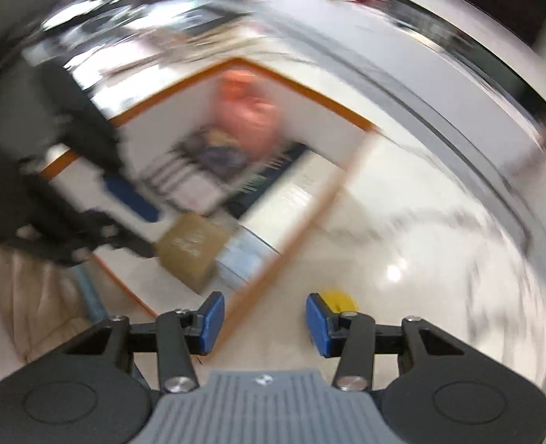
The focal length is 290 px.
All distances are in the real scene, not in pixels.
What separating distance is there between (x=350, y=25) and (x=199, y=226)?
1.84 metres

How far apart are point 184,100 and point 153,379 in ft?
1.03

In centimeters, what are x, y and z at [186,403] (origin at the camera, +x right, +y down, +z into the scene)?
(-1.7, 3.5, 4.7)

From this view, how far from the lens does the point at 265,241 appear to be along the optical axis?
11.54 inches

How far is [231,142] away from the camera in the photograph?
0.37 meters

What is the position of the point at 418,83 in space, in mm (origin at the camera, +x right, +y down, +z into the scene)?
(841, -803, 1396)

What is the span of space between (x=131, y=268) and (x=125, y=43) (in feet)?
1.89

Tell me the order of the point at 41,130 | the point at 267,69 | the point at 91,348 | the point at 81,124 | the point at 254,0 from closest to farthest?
the point at 91,348, the point at 41,130, the point at 81,124, the point at 267,69, the point at 254,0

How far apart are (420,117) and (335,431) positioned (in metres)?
1.61

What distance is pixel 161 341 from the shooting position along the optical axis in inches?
2.95

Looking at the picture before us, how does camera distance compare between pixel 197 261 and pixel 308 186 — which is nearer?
pixel 197 261

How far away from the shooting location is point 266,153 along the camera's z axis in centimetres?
37.9

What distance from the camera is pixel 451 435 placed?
3.3 centimetres

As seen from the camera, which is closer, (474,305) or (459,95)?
(474,305)

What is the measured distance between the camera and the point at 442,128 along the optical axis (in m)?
1.32

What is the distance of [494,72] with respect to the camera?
3.769 feet

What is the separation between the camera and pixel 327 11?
1.56 m

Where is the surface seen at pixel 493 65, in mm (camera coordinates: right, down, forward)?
(1268, -912, 1129)

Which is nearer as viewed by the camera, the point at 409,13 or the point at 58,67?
the point at 58,67

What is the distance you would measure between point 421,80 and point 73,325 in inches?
70.97

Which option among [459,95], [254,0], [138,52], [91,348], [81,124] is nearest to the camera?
[91,348]

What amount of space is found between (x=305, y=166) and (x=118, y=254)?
0.25 m

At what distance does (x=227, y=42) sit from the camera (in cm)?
57.0
